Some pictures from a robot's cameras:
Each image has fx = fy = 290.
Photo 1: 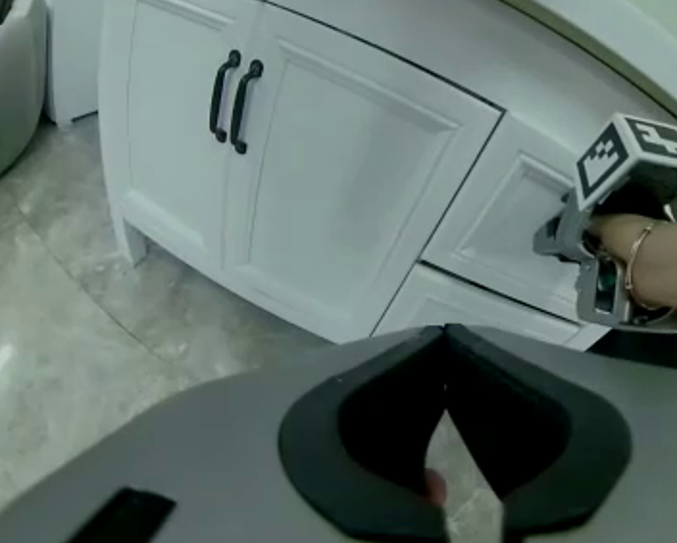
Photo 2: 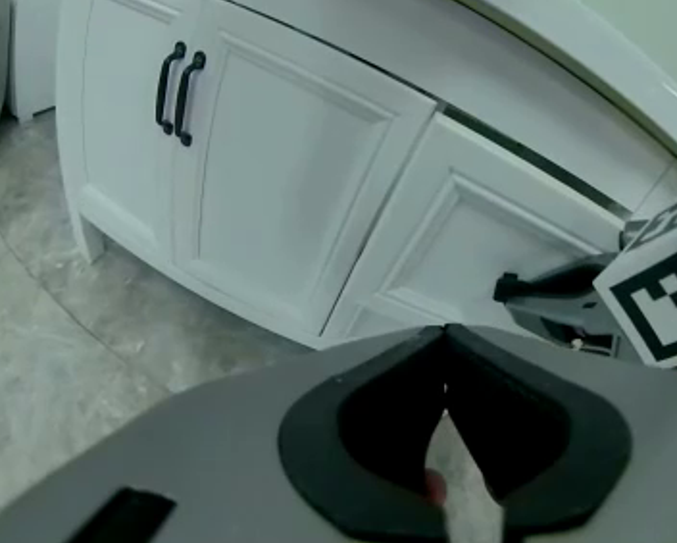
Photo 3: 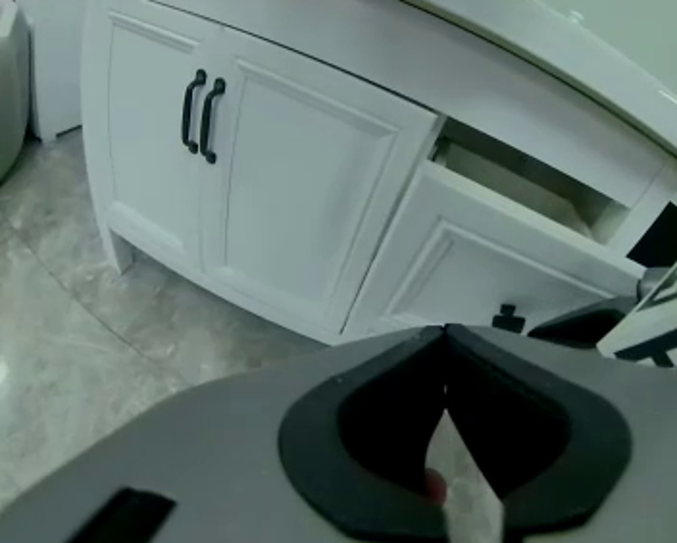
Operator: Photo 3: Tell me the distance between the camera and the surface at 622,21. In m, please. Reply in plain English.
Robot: The camera is 0.351 m from the surface at 622,21.
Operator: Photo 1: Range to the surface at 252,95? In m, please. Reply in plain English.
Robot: 0.320 m, roughly.
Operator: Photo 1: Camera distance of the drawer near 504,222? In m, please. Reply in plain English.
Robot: Close to 0.293 m.
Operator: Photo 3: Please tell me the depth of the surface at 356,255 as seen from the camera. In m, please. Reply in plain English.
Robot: Maybe 0.438 m.
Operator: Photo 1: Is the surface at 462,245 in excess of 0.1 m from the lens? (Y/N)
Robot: Y
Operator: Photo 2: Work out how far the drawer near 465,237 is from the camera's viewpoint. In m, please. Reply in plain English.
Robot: About 0.330 m from the camera.
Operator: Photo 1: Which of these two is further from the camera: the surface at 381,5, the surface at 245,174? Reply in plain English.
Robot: It's the surface at 245,174.
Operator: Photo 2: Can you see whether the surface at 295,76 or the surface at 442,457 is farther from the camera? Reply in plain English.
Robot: The surface at 442,457 is further away.
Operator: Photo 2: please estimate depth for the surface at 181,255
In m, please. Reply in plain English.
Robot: The depth is 0.534 m.
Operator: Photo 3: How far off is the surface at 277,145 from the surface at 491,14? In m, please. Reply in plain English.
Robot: Close to 0.294 m.
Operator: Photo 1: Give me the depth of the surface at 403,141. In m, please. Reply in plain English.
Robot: Around 0.282 m.
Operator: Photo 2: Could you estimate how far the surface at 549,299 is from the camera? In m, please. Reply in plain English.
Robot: Depth: 0.184 m.
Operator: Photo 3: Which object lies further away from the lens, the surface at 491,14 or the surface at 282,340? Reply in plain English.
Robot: It's the surface at 282,340.
